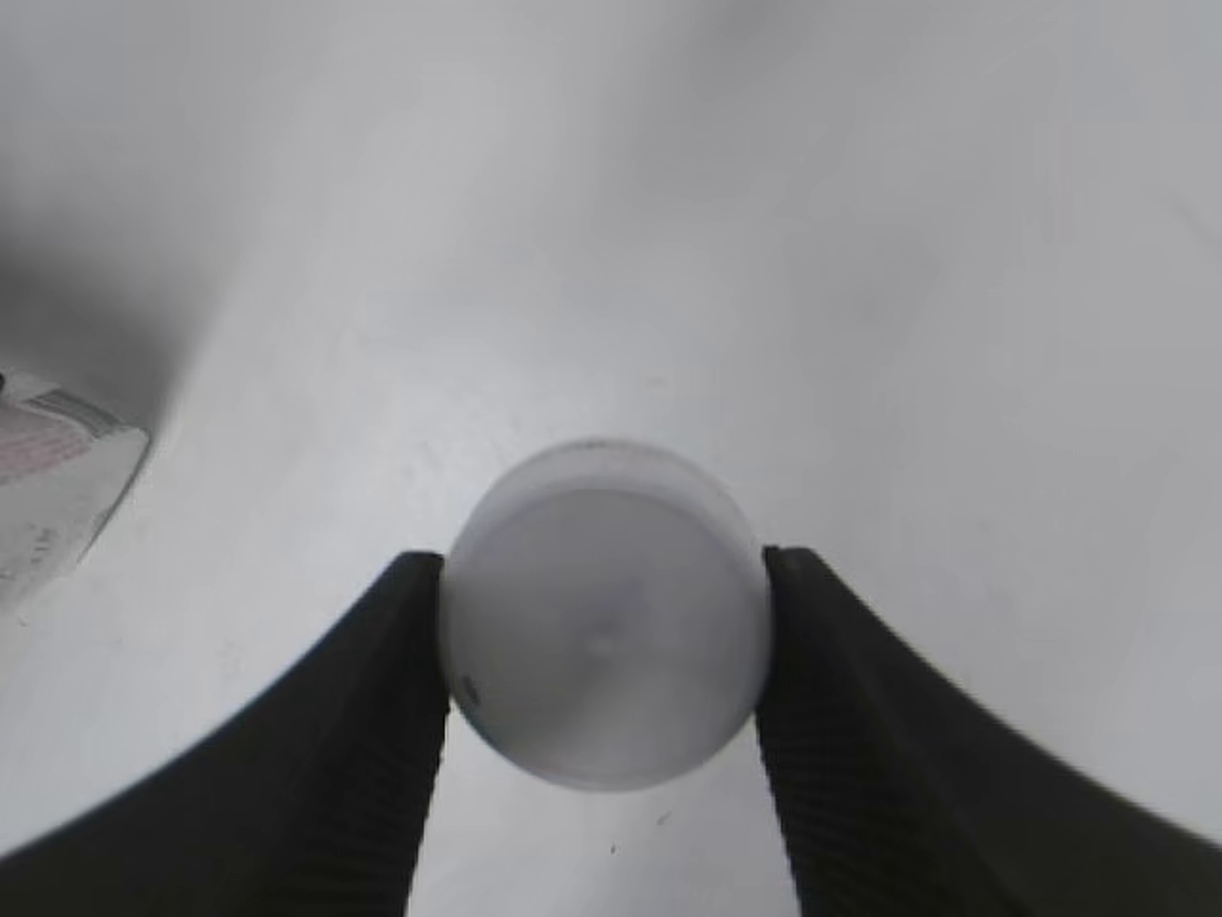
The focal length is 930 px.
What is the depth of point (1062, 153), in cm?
27.3
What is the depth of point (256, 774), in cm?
7.2
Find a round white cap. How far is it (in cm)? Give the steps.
Position in the image: (606, 612)
Endpoints: (440, 616), (770, 616)
Apparent size = 770 − 440 = 330 px
True size ≈ 3.8 cm
Depth = focal length × true size ÷ apparent size = 930 × 3.8 ÷ 330 = 10.7 cm
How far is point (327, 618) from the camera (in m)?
0.283
